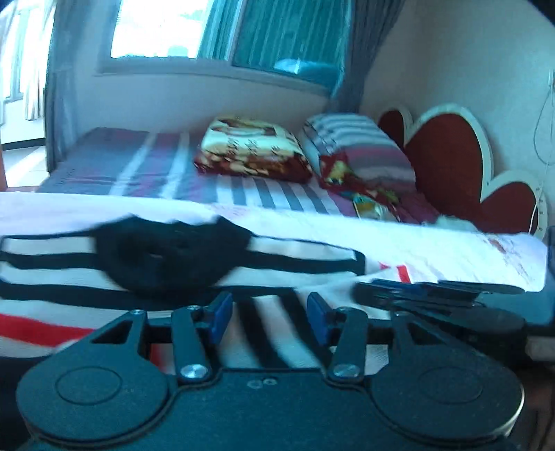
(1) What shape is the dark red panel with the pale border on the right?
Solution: It has a rounded, scalloped outline made of curved lobes.
(2) please estimate depth for the white sheet seen at <486, 257>
Roughly is fine.
Solution: 385 mm
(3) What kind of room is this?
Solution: A bedroom
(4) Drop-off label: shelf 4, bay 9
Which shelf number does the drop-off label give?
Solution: The label gives shelf 4.
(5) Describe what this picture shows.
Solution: A black gripper reaches over striped black, white and red fabric, with a white sheet, a striped bed with pillows and a curtained window behind it.
(6) How much distance separates the camera from the surface at <249, 127>? Roughly is fine.
Solution: 1260 mm
